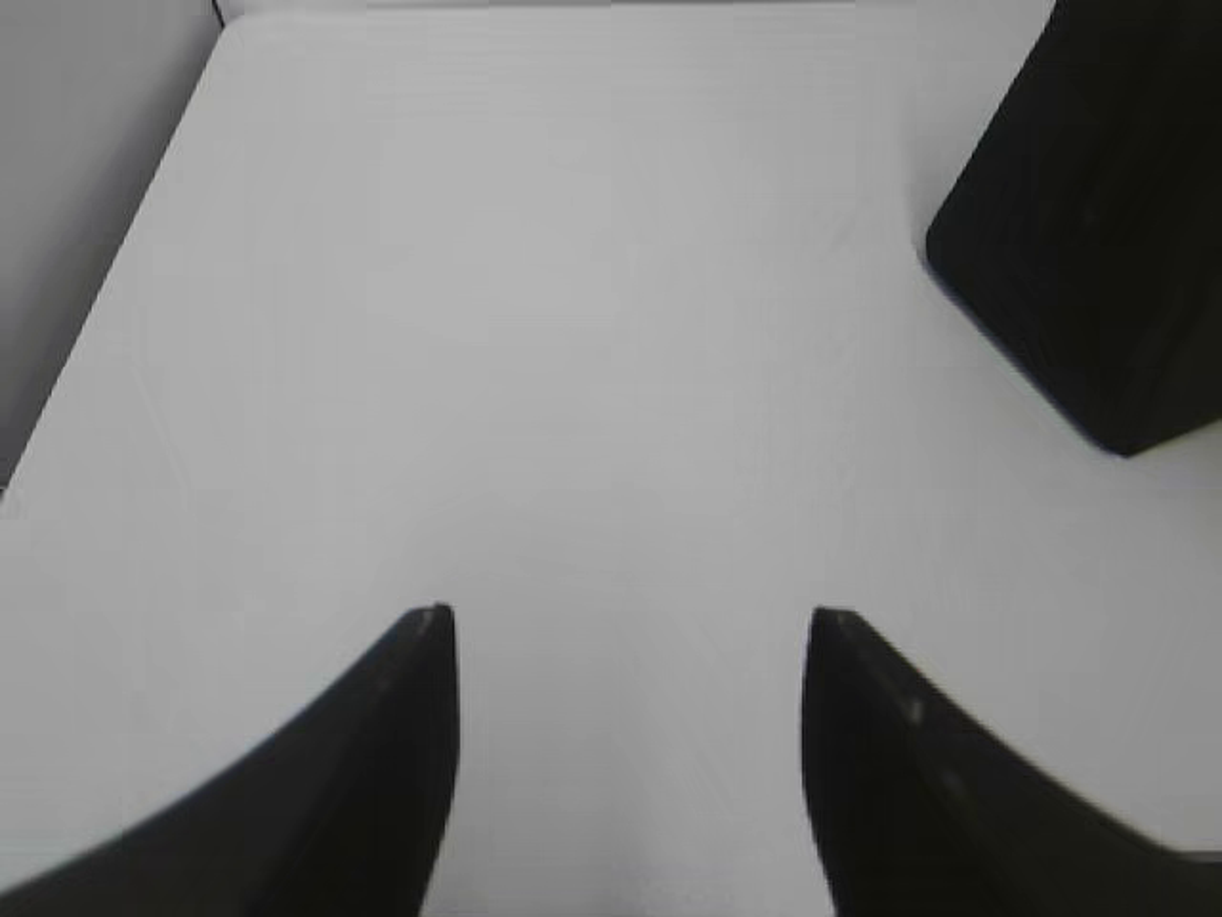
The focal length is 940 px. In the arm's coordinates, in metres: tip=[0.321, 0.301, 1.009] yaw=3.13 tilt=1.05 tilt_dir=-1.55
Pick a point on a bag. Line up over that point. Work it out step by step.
Bag: pixel (1098, 209)
Going straight down, the gripper lands: below the image
Offset right in the image ≈ 0.193 m
Offset up in the image ≈ 0.277 m
Image right, in the arm's axes = (cos(yaw), sin(yaw)) = (cos(3.13), sin(3.13)) = (-1.000, 0.012)
Image up, in the arm's axes = (-sin(yaw), cos(yaw)) = (-0.012, -1.000)
Move = offset right * image right + offset up * image up = 0.193 * (-1.000, 0.012) + 0.277 * (-0.012, -1.000) = (-0.196, -0.275) m
Goal = tip + move = (0.321, 0.301) + (-0.196, -0.275) = (0.125, 0.026) m
Distance to move = sqrt((-0.196)^2 + (-0.275)^2) = 0.338 m
Already lined up (within 0.02 m)? 0.338 >= 0.02, so no
